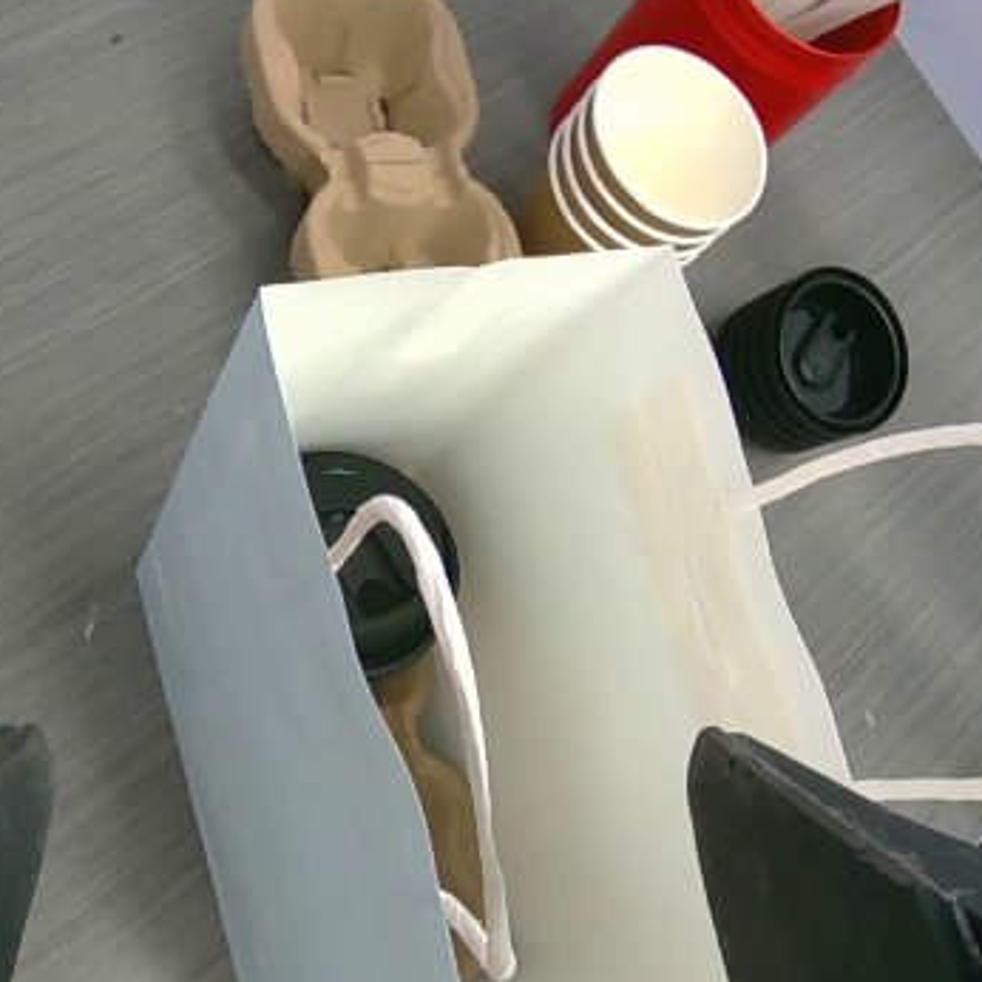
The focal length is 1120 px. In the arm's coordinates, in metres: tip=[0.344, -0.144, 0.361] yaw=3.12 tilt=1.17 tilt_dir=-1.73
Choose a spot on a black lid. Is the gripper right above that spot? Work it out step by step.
Black lid: at (393, 631)
Going straight down, the gripper lands at: (113, 857)
Offset right in the image ≈ 0.076 m
Offset up in the image ≈ 0.072 m
Image right, in the arm's axes = (cos(yaw), sin(yaw)) = (cos(3.12), sin(3.12)) = (-1.000, 0.022)
Image up, in the arm's axes = (-sin(yaw), cos(yaw)) = (-0.022, -1.000)
Move = offset right × image right + offset up × image up = 0.076 × (-1.000, 0.022) + 0.072 × (-0.022, -1.000) = (-0.078, -0.070) m
Goal = tip + move = (0.344, -0.144) + (-0.078, -0.070) = (0.266, -0.214) m
Distance to move = √((-0.078)² + (-0.070)²) = 0.105 m
Lined up (within 0.02 m)? 0.105 ≥ 0.02, so no
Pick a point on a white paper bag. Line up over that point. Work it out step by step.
White paper bag: at (543, 395)
Going straight down, the gripper lands at: (113, 857)
Offset right in the image ≈ 0.104 m
Offset up in the image ≈ 0.134 m
Image right, in the arm's axes = (cos(yaw), sin(yaw)) = (cos(3.12), sin(3.12)) = (-1.000, 0.022)
Image up, in the arm's axes = (-sin(yaw), cos(yaw)) = (-0.022, -1.000)
Move = offset right × image right + offset up × image up = 0.104 × (-1.000, 0.022) + 0.134 × (-0.022, -1.000) = (-0.107, -0.132) m
Goal = tip + move = (0.344, -0.144) + (-0.107, -0.132) = (0.237, -0.276) m
Distance to move = √((-0.107)² + (-0.132)²) = 0.170 m
Lined up before the move (within 0.02 m)? 0.170 ≥ 0.02, so no
